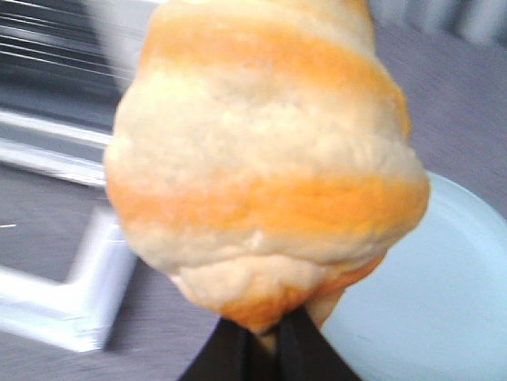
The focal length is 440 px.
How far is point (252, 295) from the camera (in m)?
0.093
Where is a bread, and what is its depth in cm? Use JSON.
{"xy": [263, 164], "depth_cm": 8.6}
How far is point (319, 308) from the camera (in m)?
0.112
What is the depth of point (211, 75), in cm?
8.9
